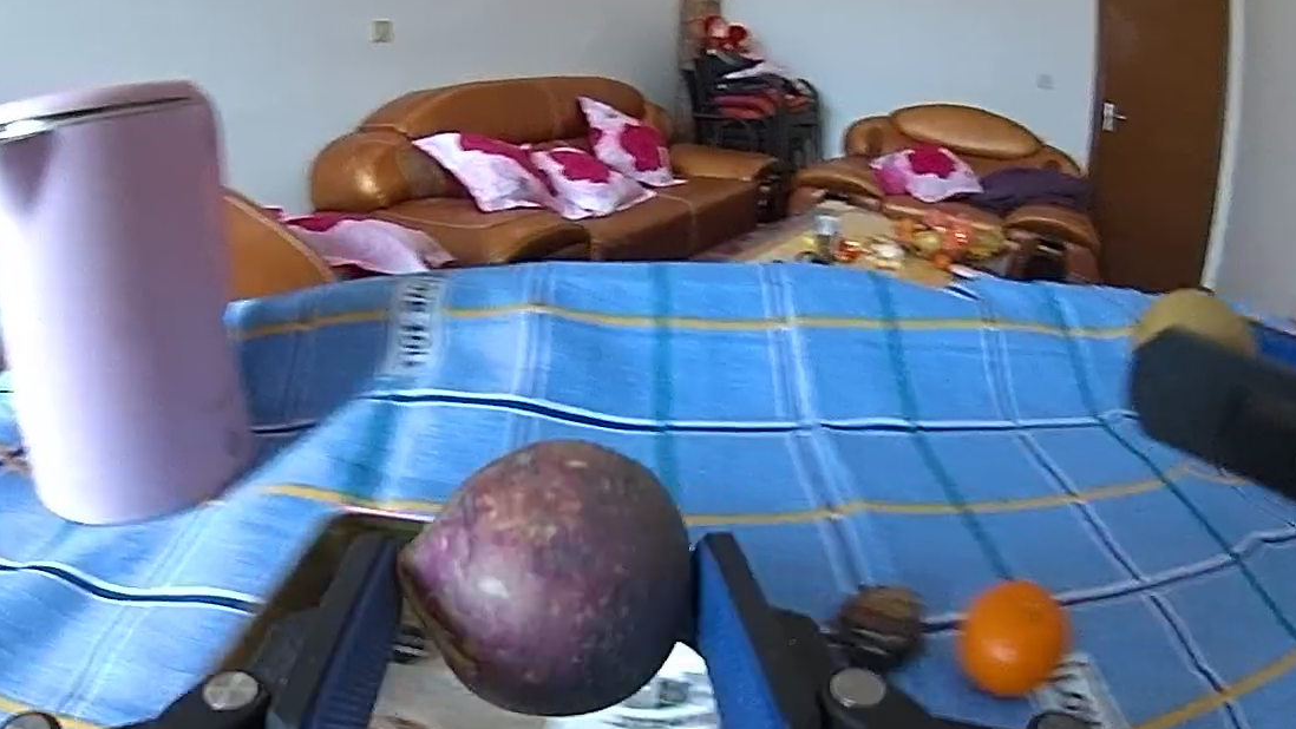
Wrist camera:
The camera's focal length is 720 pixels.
Prompt: If you moved straight from the lens to each object at the same pace, which trip, to the purple fruit at (549, 580) or the tall pink kettle, would be quicker?
Response: The purple fruit.

Prompt: An arrow drawn on the photo from the purple fruit at (549, 580) to the tall pink kettle points which way horizontally, left or right?
Response: Left.

Prompt: Assuming identical actual sizes, which would cover more pixels: the tall pink kettle or the purple fruit at (549, 580)?
Response: The purple fruit.

Prompt: In standard pixel coordinates, does the tall pink kettle have a smaller x-coordinate than the orange at (1014, 634)?
Response: Yes.

Prompt: Is it wrong to say the purple fruit at (549, 580) isn't to the right of the orange at (1014, 634)?
Response: No.

